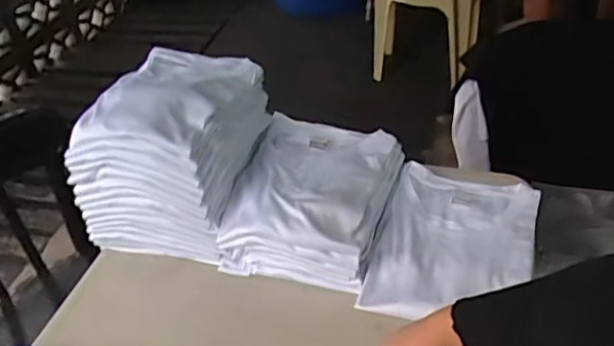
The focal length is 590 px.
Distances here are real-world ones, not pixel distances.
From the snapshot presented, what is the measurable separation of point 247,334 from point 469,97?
0.709m

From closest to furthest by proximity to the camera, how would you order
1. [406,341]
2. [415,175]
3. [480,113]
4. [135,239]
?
[406,341] → [135,239] → [415,175] → [480,113]

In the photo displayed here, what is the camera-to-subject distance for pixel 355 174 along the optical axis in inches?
33.59

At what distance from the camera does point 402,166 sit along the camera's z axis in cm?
94.7

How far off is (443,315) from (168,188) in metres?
0.395

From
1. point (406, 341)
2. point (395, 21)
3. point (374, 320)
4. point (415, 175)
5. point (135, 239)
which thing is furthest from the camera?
point (395, 21)

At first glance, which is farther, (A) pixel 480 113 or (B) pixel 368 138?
(A) pixel 480 113

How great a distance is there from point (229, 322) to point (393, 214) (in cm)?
28.6

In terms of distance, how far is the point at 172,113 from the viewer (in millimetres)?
763

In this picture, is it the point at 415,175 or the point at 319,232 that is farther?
the point at 415,175

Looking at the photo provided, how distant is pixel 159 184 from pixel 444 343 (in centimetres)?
41.6

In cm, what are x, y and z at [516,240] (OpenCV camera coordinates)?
(28.5, 9.2, 80.3)

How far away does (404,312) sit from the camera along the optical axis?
73.7 centimetres

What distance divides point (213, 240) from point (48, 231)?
1781 mm

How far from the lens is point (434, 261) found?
0.792 metres

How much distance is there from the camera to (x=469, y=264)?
783mm

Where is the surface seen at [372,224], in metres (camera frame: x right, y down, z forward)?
(0.092, 0.072, 0.830)

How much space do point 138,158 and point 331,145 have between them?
0.293 meters

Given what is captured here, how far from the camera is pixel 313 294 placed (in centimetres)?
79.3

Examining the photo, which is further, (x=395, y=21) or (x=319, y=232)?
(x=395, y=21)

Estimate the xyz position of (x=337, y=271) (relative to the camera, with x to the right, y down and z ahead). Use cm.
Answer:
(4.0, 12.9, 77.8)

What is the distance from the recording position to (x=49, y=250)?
2359 mm

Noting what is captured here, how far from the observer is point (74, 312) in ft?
2.628
